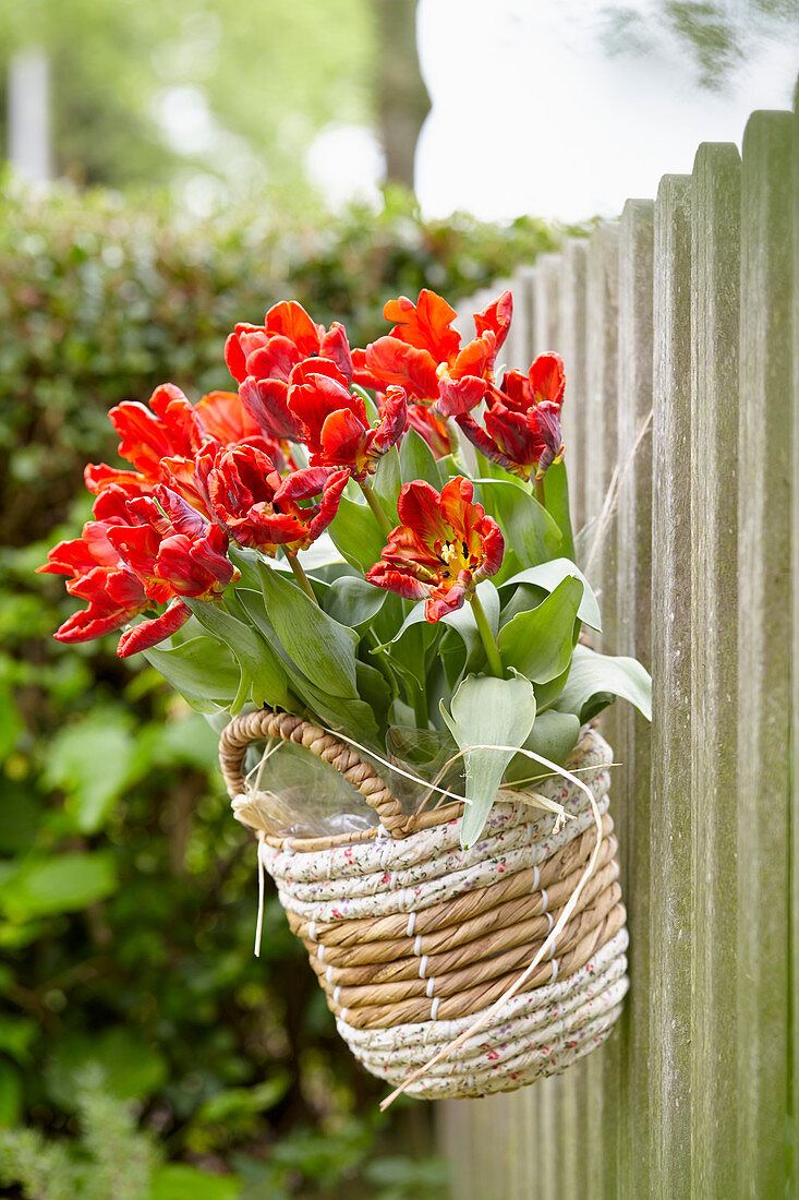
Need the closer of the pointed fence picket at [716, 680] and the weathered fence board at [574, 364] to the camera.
the pointed fence picket
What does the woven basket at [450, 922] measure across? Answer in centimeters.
24.0 centimetres
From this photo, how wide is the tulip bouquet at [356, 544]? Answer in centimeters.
34.6 centimetres
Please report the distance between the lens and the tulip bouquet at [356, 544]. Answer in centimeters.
91.4 centimetres
